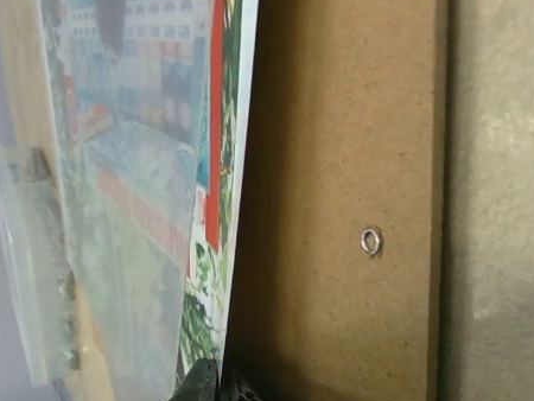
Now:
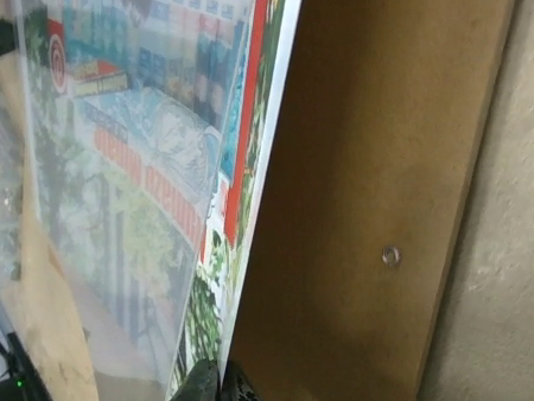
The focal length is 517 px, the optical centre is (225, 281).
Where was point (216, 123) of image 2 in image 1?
[186, 139]
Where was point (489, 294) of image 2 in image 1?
[498, 263]
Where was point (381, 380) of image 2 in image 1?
out of view
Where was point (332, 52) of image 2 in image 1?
[281, 23]
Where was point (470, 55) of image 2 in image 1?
out of view
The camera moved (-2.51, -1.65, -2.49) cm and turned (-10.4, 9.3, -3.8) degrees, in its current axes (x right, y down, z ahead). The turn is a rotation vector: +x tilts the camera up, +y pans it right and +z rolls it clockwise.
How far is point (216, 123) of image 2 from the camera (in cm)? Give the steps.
In image 1: (186, 139)
Lens distortion: small
Corrected for the turn = (186, 139) rotated by (10.4, -9.3, 3.8) degrees = (107, 21)
Parallax in x = 107 - 216 = -109 px
Pixels from centre = 107 - 225 = -118 px
Depth = (focal length * move right - pixels from centre * move ahead) / parallax = (517 * (-2.51) - (-118) * (-2.49)) / (-109) = (-1297.67 - 293.82) / (-109) = -1591.49 / (-109) = 14.6 cm
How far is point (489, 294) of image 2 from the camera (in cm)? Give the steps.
In image 1: (498, 263)
Lens distortion: small
Corrected for the turn = (498, 263) rotated by (10.4, -9.3, 3.8) degrees = (406, 187)
Parallax in y = 187 - 294 = -107 px
Pixels from centre = 187 - 281 = -94 px
Depth = (focal length * move down - pixels from centre * move ahead) / parallax = (517 * (-1.65) - (-94) * (-2.49)) / (-107) = (-853.05 - 234.06) / (-107) = -1087.11 / (-107) = 10.2 cm
